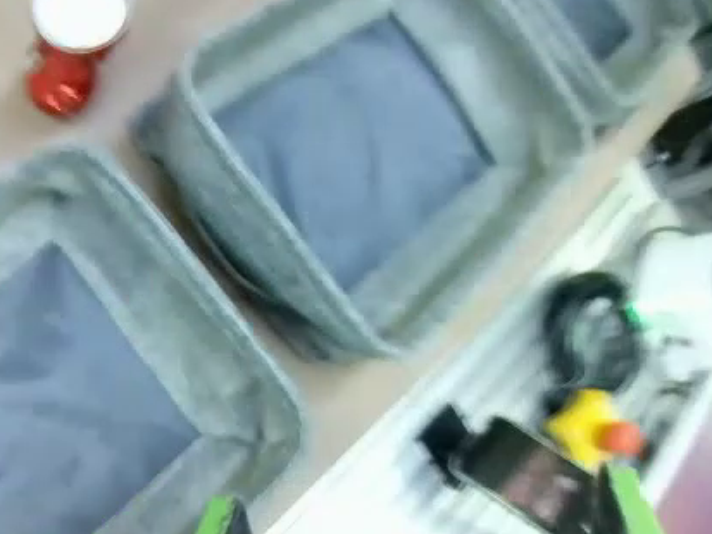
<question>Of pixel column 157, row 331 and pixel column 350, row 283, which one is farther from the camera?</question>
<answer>Pixel column 350, row 283.</answer>
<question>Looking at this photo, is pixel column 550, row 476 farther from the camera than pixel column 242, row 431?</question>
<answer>Yes.</answer>
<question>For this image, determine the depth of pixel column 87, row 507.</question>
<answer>Roughly 33.8 centimetres.</answer>
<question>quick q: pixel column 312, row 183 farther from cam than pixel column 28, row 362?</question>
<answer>Yes.</answer>
